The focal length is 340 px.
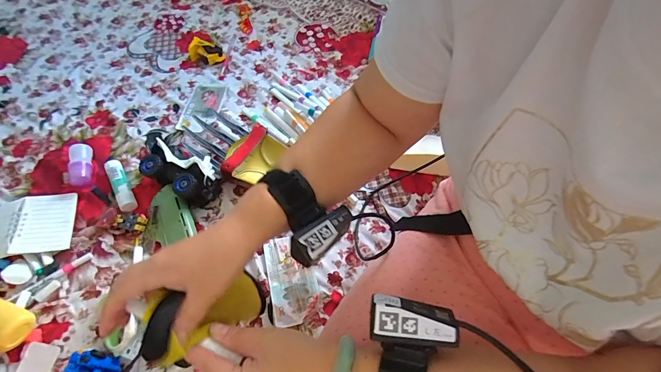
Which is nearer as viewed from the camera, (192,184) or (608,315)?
(608,315)

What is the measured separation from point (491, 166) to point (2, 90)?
0.922 m

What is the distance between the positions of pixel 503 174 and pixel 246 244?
0.732 feet

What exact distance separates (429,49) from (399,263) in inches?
9.41

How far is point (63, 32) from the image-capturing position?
816 mm

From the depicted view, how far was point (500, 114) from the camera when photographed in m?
0.235

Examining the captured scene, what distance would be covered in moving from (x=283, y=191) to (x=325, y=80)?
1.507ft

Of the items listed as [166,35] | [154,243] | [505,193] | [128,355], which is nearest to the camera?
[505,193]

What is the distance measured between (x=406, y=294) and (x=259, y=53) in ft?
1.997

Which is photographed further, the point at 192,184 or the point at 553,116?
the point at 192,184

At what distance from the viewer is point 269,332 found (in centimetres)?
29.3

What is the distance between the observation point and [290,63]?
0.744 m

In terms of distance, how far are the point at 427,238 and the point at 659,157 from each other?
0.873 feet

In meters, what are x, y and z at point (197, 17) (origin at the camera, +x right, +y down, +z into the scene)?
(-0.329, -0.413, 0.842)

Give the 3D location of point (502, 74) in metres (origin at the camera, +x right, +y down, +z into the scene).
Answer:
(0.114, -0.074, 0.230)

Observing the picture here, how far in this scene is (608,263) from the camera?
0.227m

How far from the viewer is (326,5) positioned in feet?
2.864

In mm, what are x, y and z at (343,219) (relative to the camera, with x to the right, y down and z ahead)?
(13, 34, 343)

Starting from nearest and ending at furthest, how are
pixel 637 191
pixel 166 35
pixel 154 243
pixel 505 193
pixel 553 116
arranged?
pixel 637 191
pixel 553 116
pixel 505 193
pixel 154 243
pixel 166 35

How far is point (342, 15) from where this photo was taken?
0.851 m

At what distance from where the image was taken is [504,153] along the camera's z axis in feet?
0.832

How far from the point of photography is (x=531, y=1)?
195 millimetres

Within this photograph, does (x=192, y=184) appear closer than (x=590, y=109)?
No
